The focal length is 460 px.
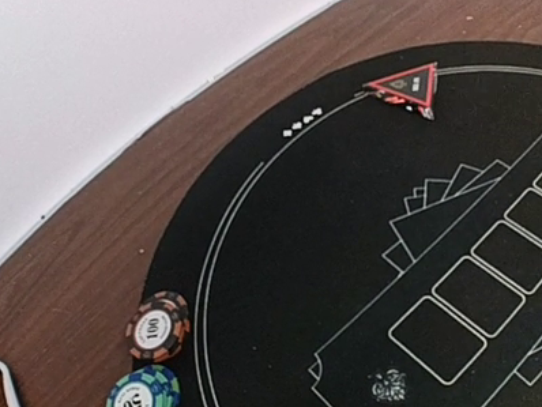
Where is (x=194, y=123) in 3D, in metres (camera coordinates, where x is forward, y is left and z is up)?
(0.432, 0.074, 0.077)

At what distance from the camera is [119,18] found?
40.4 cm

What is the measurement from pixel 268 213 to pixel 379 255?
0.286 ft

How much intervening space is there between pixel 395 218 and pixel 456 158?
0.068 m

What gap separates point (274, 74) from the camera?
17.64 inches

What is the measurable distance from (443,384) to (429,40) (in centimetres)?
33.5

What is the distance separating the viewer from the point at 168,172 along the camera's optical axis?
394mm

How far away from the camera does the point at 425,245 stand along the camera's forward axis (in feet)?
0.869

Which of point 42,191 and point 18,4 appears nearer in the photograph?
point 18,4

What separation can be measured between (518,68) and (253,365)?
32.4 cm

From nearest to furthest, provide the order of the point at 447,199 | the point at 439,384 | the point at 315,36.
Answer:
1. the point at 439,384
2. the point at 447,199
3. the point at 315,36

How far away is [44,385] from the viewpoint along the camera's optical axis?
0.939 ft

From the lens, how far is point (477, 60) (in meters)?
0.372

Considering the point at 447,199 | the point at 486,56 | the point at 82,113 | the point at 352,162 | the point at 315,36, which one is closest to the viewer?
the point at 447,199

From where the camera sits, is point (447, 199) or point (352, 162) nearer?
point (447, 199)

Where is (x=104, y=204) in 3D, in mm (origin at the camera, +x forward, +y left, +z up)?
(394, 149, 1)

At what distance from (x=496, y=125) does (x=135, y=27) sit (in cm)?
33.8

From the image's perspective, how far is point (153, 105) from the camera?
18.43 inches

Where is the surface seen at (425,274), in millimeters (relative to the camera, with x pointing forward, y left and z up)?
(252, -89, -40)

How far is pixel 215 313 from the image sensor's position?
0.917 feet

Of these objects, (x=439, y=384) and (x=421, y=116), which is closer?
(x=439, y=384)

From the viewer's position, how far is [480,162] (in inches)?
11.60

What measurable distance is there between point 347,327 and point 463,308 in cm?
6.6
